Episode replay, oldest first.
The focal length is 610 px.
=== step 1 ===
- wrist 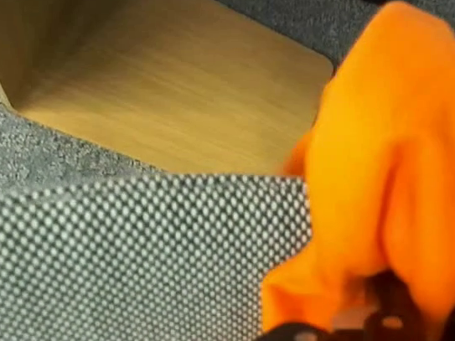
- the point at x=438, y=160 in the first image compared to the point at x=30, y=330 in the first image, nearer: point at x=438, y=160 in the first image
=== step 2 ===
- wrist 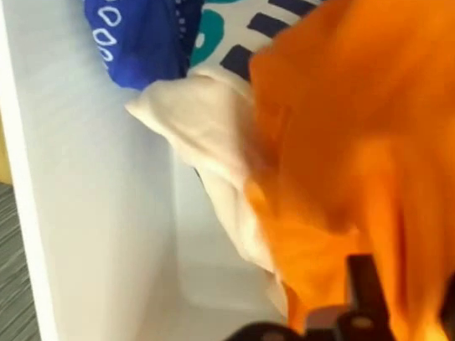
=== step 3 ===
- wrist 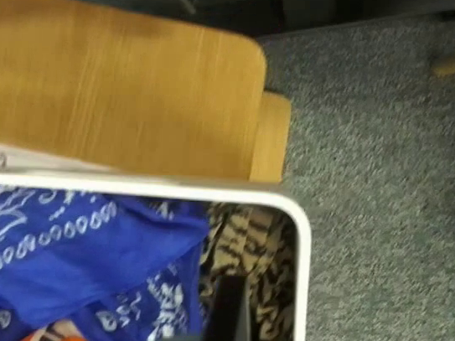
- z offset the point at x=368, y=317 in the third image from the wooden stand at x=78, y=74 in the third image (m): 0.618
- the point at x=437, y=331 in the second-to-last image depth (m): 0.152
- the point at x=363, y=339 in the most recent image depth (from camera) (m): 1.163
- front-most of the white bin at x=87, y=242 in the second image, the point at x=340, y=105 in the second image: point at x=340, y=105 in the second image
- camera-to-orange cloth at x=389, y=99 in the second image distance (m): 0.172
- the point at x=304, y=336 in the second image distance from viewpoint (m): 0.129
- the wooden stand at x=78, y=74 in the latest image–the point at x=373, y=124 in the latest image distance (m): 0.723
